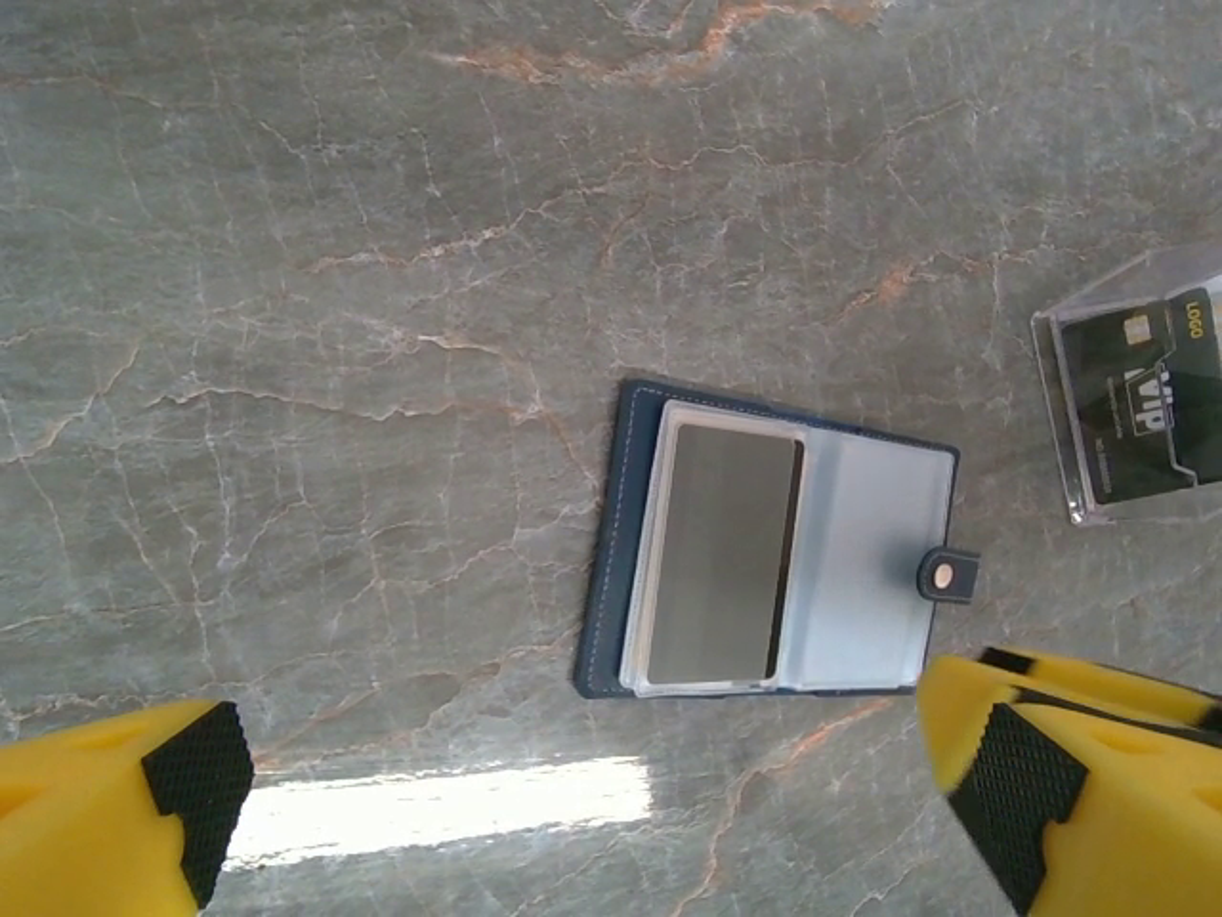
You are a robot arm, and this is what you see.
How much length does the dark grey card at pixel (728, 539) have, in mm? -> At full length, the dark grey card at pixel (728, 539) measures close to 84 millimeters.
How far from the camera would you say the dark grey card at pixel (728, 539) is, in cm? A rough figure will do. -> Relative to the camera, the dark grey card at pixel (728, 539) sits at a depth of 25 centimeters.
